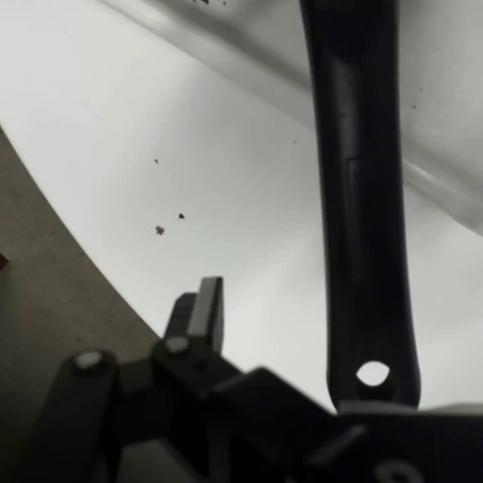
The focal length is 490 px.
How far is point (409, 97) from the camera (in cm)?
20.9
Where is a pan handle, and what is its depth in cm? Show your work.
Position in the image: (363, 186)
Edge pixels: (321, 205), (403, 200)
Apparent size = √((403 − 321)² + (205 − 200)²) = 82 px
True size ≈ 2.5 cm
Depth = focal length × true size / apparent size = 490 × 2.5 / 82 = 14.9 cm
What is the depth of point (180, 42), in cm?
19.8
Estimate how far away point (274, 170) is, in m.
0.234
